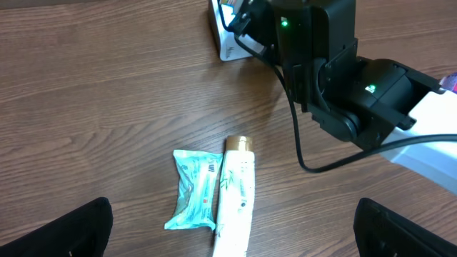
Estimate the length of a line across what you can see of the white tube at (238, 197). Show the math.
True span ≈ 5.5 cm
Opposite edges: (219, 195), (253, 199)
Span in pixels = √((253 − 219)² + (199 − 195)²) = 34 px
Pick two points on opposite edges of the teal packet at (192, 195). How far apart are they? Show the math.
True span ≈ 12.0 cm
Opposite edges: (189, 227), (197, 151)
Span in pixels = √((197 − 189)² + (227 − 151)²) = 76 px
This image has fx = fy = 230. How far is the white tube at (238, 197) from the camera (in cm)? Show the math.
Depth = focal length × true span / span in pixels = 230 × 5.5 / 34 = 37.2 cm
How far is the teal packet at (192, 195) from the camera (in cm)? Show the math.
Depth = focal length × true span / span in pixels = 230 × 12.0 / 76 = 36.3 cm
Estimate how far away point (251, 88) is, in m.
0.453
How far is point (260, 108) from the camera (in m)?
0.448
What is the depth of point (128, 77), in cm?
42.3
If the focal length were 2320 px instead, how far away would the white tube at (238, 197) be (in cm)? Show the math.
Depth = focal length × true span / span in pixels = 2320 × 5.5 / 34 = 375.3 cm
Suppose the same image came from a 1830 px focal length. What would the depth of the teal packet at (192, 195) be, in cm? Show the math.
Depth = focal length × true span / span in pixels = 1830 × 12.0 / 76 = 288.9 cm
